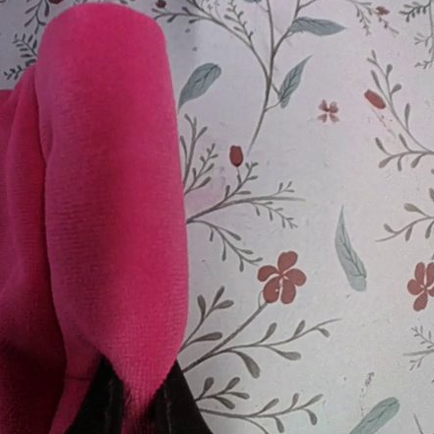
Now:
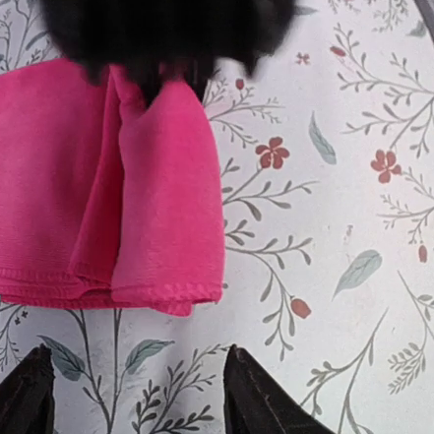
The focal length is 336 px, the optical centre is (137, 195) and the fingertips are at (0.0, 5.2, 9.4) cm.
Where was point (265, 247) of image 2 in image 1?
[261, 410]
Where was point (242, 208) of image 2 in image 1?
[234, 361]
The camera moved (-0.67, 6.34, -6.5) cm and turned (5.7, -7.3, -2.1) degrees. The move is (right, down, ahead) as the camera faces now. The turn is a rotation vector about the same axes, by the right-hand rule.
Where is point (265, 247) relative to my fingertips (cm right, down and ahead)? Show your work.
In image 1: (261, 410)
Lens distortion: too large to triangulate
Depth by eye ≈ 14.8 cm
Right of the camera ≈ 5.9 cm
Down from the camera ≈ 2.5 cm
From the fingertips = (right, down, depth) - fingertips = (5.9, 2.5, 14.8) - (0.0, 5.2, 9.4) = (5.9, -2.7, 5.4) cm
Between the fingers? no
